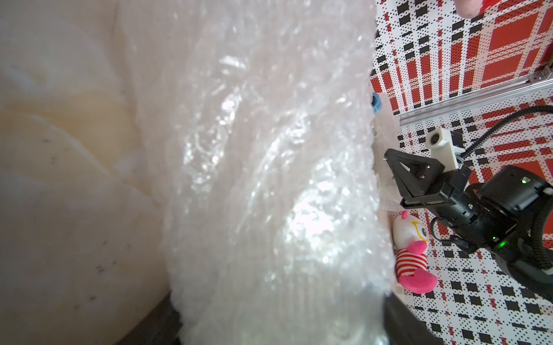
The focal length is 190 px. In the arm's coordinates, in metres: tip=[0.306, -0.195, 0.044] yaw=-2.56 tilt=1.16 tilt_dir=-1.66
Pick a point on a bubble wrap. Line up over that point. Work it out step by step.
Bubble wrap: at (248, 76)
Spot straight below the gripper: (279, 280)
Error right in the picture: about -0.058 m
Error up in the picture: about 0.055 m
Picture right, in the arm's axes = (cos(yaw), sin(yaw)) = (cos(-2.56), sin(-2.56)) = (-0.836, -0.549)
Picture up, in the arm's axes = (-sin(yaw), cos(yaw)) = (0.549, -0.836)
Move = error right * picture right + error up * picture up = -0.058 * (-0.836, -0.549) + 0.055 * (0.549, -0.836) = (0.079, -0.014) m
New position = tip + move = (0.306, -0.195) + (0.079, -0.014) = (0.385, -0.209) m
Distance to move = sqrt(0.079^2 + (-0.014)^2) = 0.080 m
Lined up to begin with (within 0.02 m)? 0.080 >= 0.02, so no
